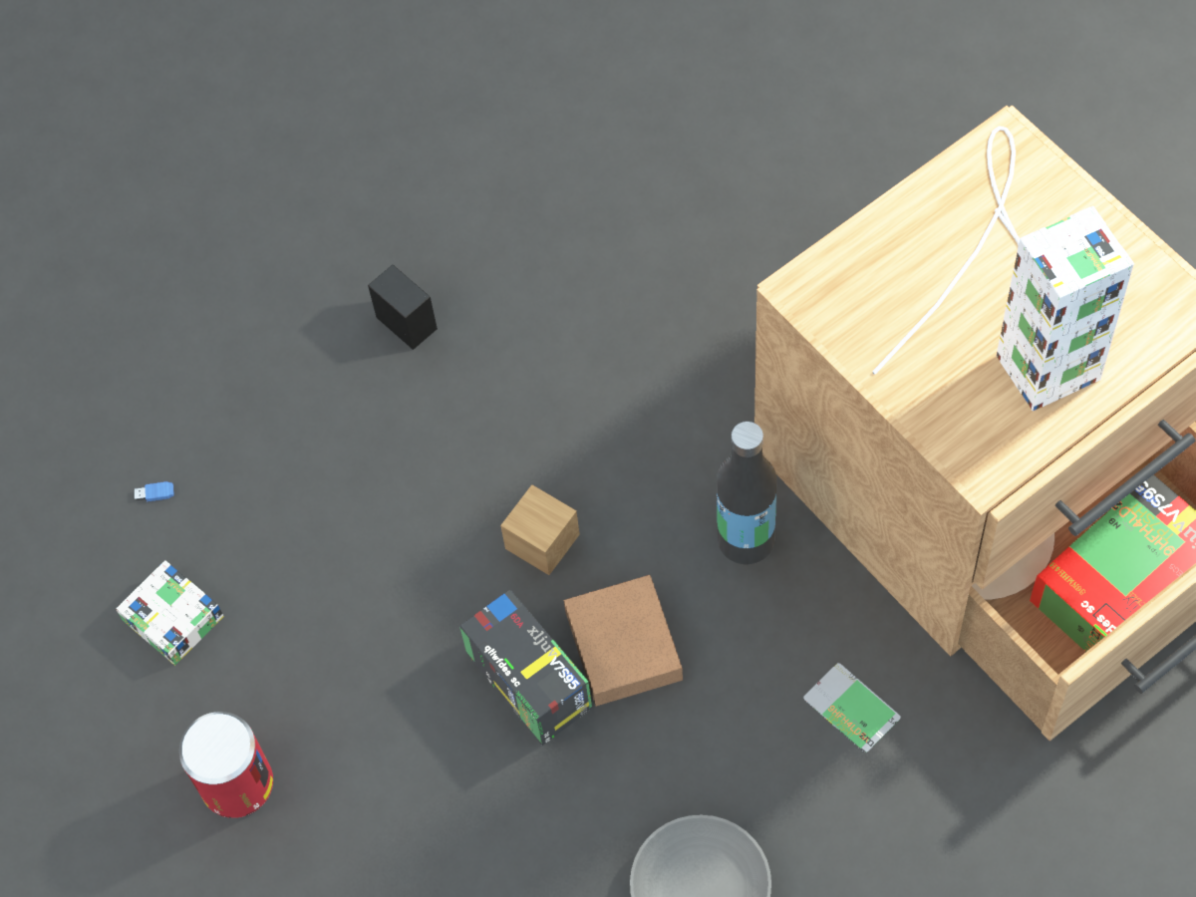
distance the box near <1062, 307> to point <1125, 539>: 1.5 ft
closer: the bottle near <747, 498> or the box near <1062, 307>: the box
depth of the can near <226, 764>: 7.3 ft
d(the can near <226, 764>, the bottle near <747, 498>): 1.9 ft
